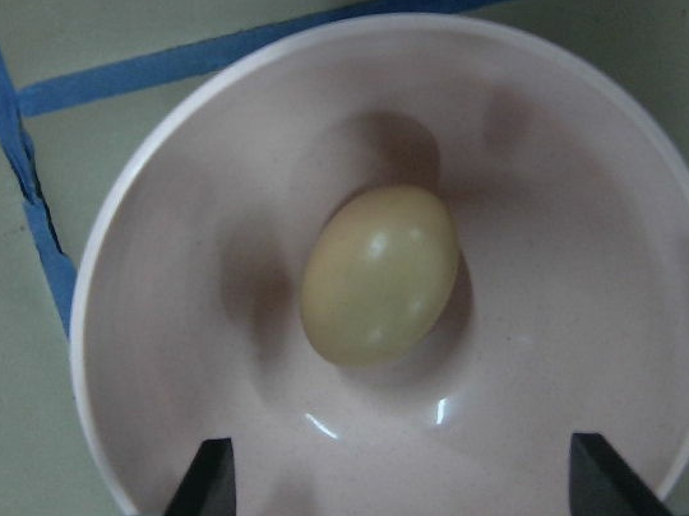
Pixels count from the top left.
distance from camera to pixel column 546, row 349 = 194 millimeters
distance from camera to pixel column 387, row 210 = 170 millimeters
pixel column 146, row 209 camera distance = 145 millimeters
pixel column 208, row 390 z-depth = 178 millimeters
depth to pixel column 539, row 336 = 197 millimeters
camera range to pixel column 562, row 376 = 188 millimeters
